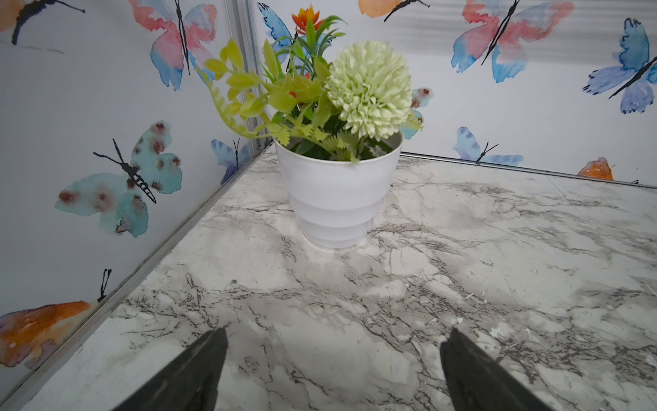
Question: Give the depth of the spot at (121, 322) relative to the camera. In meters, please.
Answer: Its depth is about 0.198m.

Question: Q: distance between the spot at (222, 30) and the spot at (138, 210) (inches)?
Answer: The distance is about 12.0in.

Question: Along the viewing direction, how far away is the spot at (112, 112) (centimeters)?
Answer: I'd estimate 25.6cm.

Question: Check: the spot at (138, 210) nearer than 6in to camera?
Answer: No

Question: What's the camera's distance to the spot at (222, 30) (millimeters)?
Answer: The camera is 390mm from the spot at (222, 30).

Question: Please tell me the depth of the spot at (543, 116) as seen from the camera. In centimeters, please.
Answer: 38.4cm.

